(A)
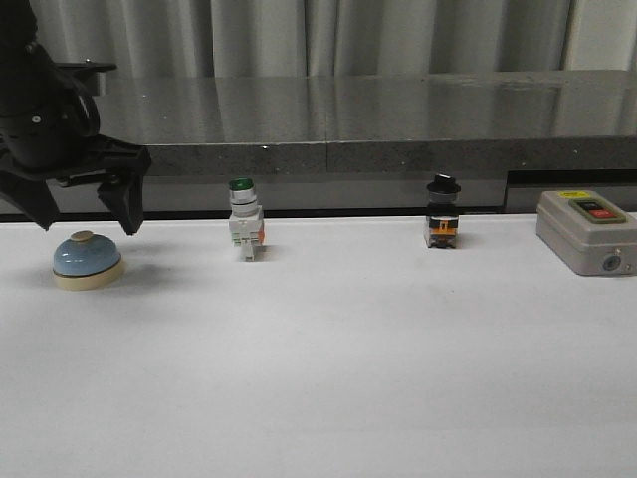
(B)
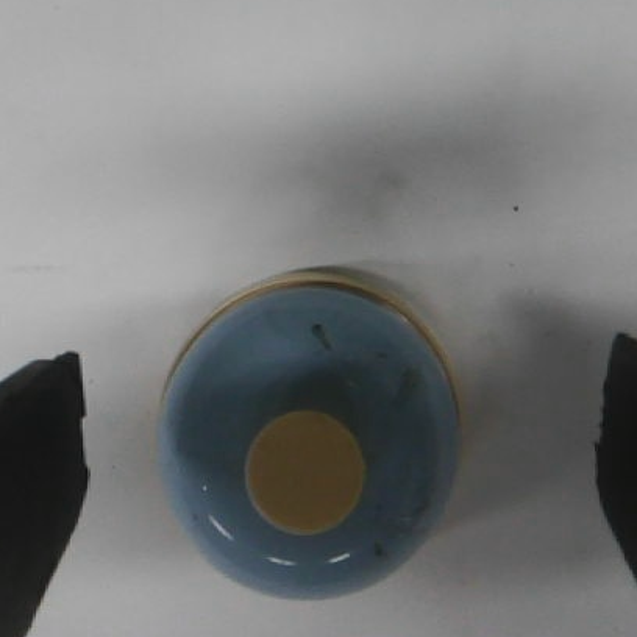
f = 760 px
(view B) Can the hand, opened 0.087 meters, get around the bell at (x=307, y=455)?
Yes
